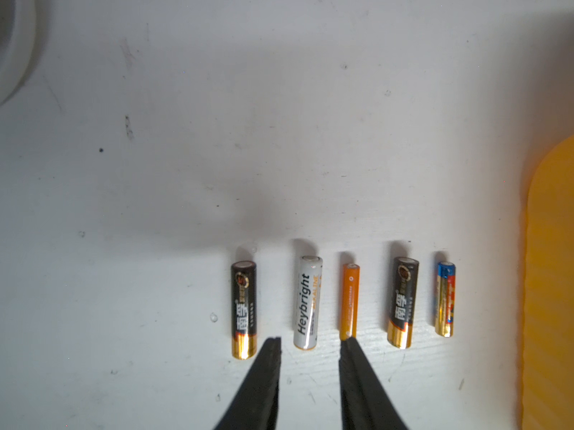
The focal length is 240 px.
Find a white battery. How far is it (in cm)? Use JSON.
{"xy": [307, 302], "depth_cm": 13.3}
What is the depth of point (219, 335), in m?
0.14
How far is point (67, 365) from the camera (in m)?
0.14
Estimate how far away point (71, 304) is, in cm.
13.5
